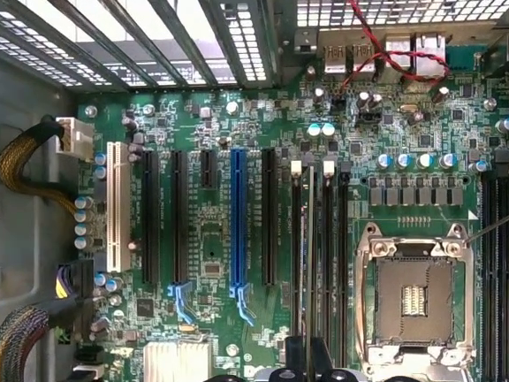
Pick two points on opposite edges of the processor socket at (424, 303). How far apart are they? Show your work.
Actual size ≈ 7.8 cm
Opposite edges: (354, 303), (473, 303)
Apparent size = 473 - 354 = 119 px
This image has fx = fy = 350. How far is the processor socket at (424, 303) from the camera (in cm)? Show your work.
Distance = focal length · actual size / apparent size = 350 · 7.8 / 119 = 22.9 cm
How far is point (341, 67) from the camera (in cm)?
21.7
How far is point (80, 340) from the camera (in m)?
0.241
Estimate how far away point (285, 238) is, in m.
0.236
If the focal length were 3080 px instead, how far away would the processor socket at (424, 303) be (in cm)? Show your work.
Distance = focal length · actual size / apparent size = 3080 · 7.8 / 119 = 201.9 cm
